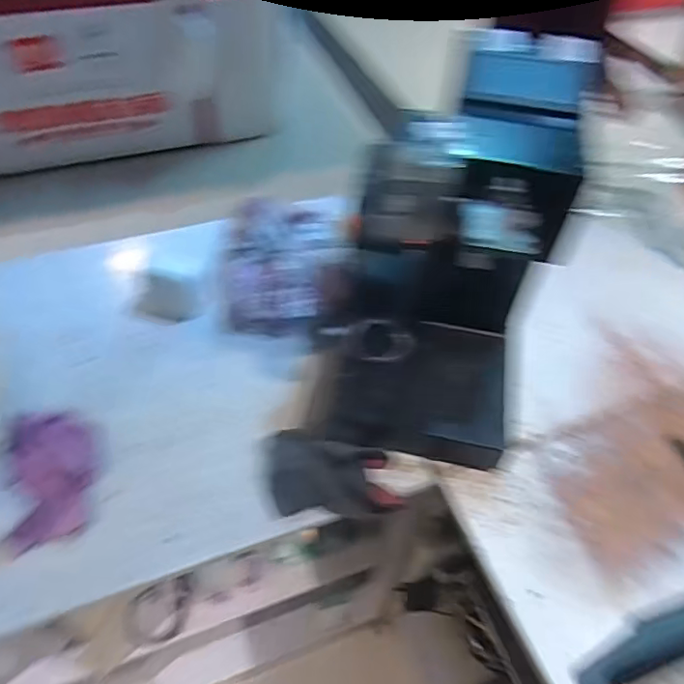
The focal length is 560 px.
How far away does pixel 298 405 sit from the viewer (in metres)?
0.811

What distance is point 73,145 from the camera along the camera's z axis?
2.331m

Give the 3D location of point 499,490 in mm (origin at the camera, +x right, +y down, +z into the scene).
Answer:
(207, 194, 731)

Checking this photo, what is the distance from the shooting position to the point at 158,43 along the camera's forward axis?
2.064 metres

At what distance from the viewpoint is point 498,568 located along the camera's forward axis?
26.41 inches

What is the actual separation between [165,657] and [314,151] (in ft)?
7.192

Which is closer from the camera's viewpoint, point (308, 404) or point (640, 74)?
point (308, 404)

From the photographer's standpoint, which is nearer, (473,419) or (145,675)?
(473,419)

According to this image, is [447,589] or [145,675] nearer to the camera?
[447,589]

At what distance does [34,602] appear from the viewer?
637 millimetres

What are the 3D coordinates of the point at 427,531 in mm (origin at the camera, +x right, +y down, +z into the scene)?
(127, 282, 832)

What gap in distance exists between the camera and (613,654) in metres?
0.591

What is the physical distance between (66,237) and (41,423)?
2.072 metres

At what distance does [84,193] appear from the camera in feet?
8.236

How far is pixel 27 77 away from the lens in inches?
79.52

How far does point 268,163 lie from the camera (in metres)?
2.680

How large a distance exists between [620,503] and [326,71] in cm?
233.1

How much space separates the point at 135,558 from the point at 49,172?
7.296 feet

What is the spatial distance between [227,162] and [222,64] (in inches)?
20.09

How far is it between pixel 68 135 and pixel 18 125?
180mm

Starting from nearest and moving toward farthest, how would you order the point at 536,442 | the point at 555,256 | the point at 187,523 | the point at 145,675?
the point at 555,256 → the point at 187,523 → the point at 536,442 → the point at 145,675

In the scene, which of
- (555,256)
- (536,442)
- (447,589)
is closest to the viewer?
(555,256)

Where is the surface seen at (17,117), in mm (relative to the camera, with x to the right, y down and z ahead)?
(-1237, -857, 2134)
